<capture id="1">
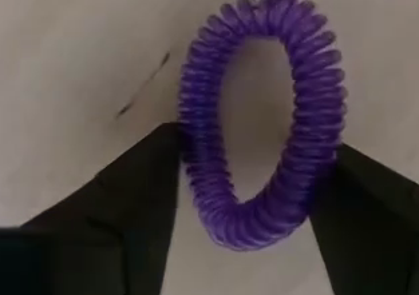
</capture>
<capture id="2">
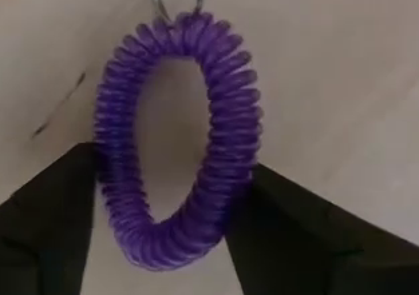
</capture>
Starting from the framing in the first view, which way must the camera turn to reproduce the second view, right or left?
right
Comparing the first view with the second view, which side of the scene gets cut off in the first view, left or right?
right
